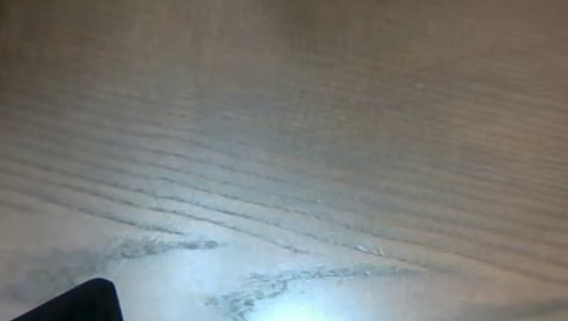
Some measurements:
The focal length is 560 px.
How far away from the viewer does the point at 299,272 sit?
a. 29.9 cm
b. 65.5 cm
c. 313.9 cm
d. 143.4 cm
a.
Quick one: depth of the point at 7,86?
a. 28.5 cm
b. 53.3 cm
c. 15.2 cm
a.
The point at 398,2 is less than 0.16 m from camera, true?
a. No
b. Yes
a.
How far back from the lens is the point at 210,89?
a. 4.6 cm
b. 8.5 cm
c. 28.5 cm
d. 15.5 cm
c.
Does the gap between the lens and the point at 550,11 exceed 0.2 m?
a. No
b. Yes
b.
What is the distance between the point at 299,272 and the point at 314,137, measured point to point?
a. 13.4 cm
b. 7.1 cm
b.
